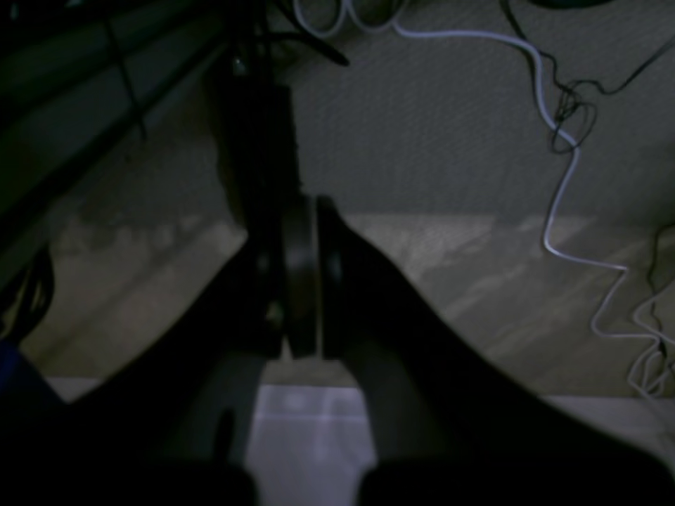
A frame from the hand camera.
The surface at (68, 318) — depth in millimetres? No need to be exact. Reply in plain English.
990 mm.

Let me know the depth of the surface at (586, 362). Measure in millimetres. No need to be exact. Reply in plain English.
Somewhere near 1119 mm.

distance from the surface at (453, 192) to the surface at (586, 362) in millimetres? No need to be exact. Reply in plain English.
That's roughly 720 mm.

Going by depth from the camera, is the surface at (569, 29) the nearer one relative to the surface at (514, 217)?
yes

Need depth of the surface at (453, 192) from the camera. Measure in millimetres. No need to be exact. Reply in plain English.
I'd estimate 769 mm.

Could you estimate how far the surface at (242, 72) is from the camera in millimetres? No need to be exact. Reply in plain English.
Roughly 607 mm.

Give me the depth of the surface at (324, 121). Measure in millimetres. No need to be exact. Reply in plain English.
Looks like 667 mm.

